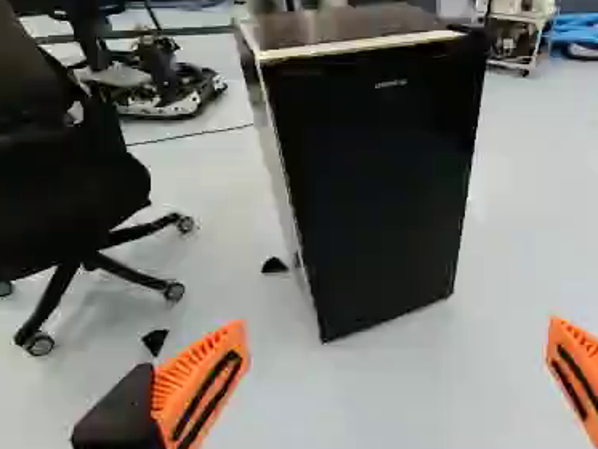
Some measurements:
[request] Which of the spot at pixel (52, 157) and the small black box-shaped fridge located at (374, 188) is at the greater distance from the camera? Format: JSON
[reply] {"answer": "spot at pixel (52, 157)"}
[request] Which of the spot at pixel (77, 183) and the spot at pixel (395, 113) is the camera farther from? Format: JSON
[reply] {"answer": "spot at pixel (77, 183)"}
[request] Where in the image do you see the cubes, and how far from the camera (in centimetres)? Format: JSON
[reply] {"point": null, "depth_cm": null}
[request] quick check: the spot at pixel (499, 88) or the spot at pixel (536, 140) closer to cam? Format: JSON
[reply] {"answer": "spot at pixel (536, 140)"}
